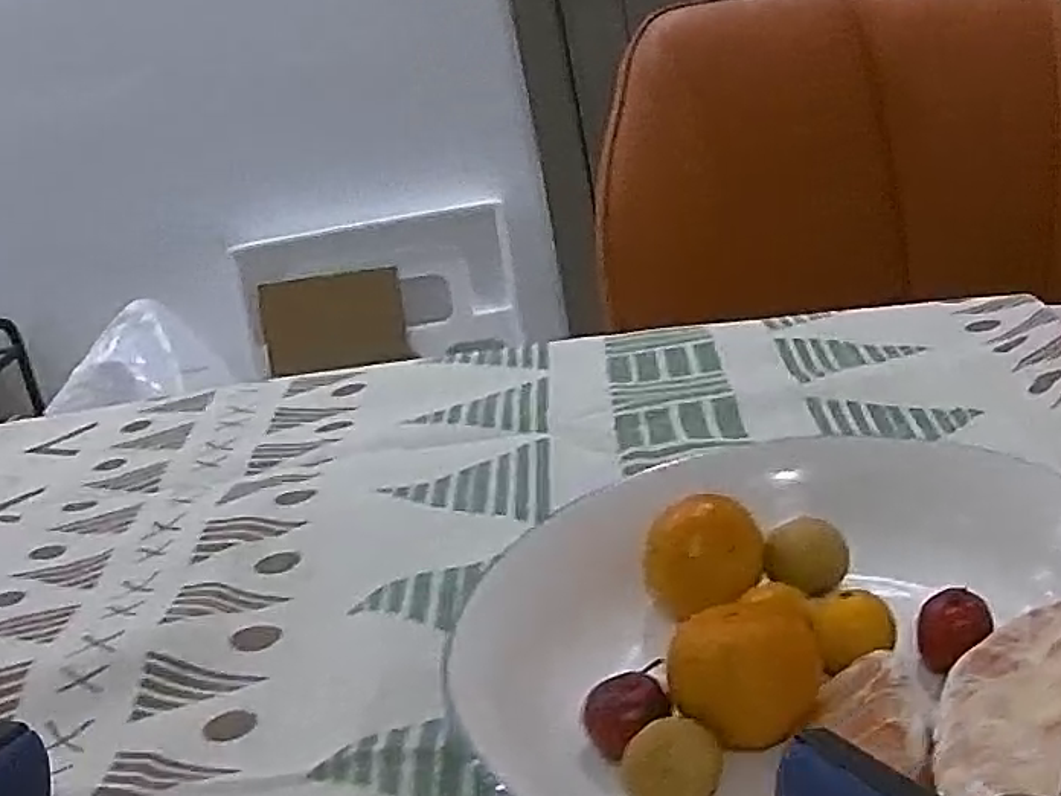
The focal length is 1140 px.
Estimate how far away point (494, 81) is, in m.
1.74
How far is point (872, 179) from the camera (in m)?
0.80
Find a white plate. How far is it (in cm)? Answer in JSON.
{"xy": [564, 613], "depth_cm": 35.5}
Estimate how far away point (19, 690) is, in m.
0.41
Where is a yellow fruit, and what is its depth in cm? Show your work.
Position in the image: (698, 545)
Opposite edges: (643, 572), (759, 531)
Size in the image = sqrt((759 - 643)^2 + (572 - 531)^2) = 123 px
True size: about 3.9 cm
Distance = focal length * true size / size in the image = 1140 * 3.9 / 123 = 36.1 cm
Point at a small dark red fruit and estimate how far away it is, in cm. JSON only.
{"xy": [953, 621], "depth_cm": 30.1}
